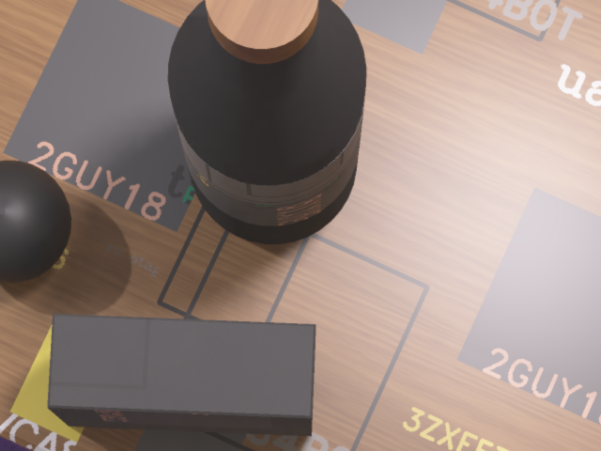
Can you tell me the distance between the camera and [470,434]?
850 millimetres

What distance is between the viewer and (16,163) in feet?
2.739

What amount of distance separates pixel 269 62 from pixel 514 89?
0.235m

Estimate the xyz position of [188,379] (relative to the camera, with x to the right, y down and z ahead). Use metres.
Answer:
(-0.036, 0.049, 0.780)

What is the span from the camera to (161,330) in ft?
2.568

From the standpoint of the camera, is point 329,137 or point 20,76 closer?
point 329,137

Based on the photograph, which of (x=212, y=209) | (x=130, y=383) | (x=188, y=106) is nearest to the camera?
(x=188, y=106)

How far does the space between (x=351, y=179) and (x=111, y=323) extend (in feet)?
0.350

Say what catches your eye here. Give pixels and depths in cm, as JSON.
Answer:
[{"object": "bottle", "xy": [269, 113], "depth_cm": 69.6}]

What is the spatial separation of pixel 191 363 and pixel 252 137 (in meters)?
0.103

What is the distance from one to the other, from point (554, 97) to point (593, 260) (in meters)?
0.061

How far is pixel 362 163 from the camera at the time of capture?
34.10 inches

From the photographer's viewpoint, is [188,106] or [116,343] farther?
[116,343]

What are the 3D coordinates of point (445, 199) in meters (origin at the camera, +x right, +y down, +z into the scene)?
(0.052, -0.009, 0.864)

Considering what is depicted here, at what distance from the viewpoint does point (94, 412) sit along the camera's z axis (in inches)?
31.14

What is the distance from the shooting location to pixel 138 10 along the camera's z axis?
87.6cm

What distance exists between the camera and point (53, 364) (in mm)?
781

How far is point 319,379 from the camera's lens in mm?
853
